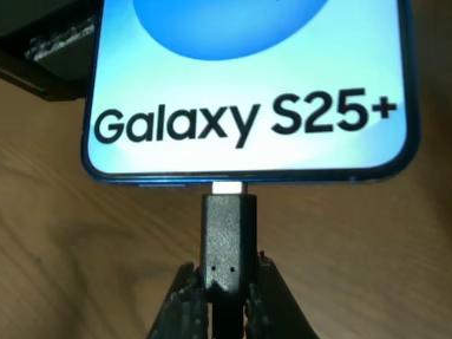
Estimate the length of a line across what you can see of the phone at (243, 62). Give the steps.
Actual size ~ 7.4 cm
Edges: (94, 66), (411, 59)
Apparent size = sqrt((411 - 94)**2 + (66 - 59)**2) = 317 px
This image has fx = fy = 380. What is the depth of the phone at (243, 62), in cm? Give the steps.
Depth = focal length * actual size / apparent size = 380 * 7.4 / 317 = 8.9 cm
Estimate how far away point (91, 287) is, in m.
0.334
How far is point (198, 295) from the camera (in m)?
0.076
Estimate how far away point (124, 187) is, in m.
0.362
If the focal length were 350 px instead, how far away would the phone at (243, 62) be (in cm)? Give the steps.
Depth = focal length * actual size / apparent size = 350 * 7.4 / 317 = 8.2 cm
